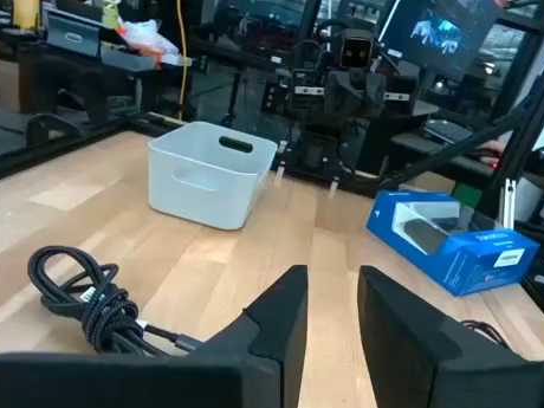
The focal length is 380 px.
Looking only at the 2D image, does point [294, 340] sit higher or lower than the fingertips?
Lower

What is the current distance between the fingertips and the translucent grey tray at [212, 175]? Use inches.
14.4 in

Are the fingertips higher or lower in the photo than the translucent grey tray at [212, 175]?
Lower

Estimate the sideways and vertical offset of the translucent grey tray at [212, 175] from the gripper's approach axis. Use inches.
Left by 4.4 in, down by 2.1 in

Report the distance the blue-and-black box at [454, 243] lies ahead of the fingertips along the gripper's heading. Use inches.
13.9 in

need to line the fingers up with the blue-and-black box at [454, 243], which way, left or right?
Right

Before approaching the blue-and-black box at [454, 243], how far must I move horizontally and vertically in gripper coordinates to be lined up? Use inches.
Right by 7.5 in, down by 5.6 in

